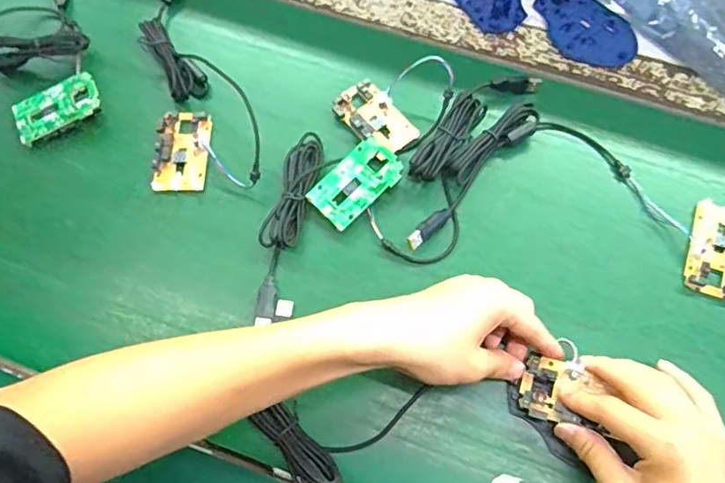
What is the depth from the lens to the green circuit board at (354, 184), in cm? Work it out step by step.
Edges: (323, 215), (390, 151)
Real size across the line of sight ≈ 7.9 cm
Size in pixels = √((390 - 323)² + (215 - 151)²) = 93 px
Focal length ≈ 560 px
Depth = focal length × real size / size in pixels = 560 × 7.9 / 93 = 47.6 cm
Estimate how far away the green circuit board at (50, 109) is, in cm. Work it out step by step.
Edges: (16, 129), (98, 89)
Real size across the line of sight ≈ 8.2 cm
Size in pixels = √((98 - 16)² + (129 - 89)²) = 91 px
Depth = focal length × real size / size in pixels = 560 × 8.2 / 91 = 50.5 cm
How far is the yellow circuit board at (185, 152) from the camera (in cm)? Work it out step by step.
Edges: (186, 112), (176, 192)
Real size across the line of sight ≈ 7.2 cm
Size in pixels = √((186 - 176)² + (192 - 112)²) = 81 px
Depth = focal length × real size / size in pixels = 560 × 7.2 / 81 = 49.8 cm
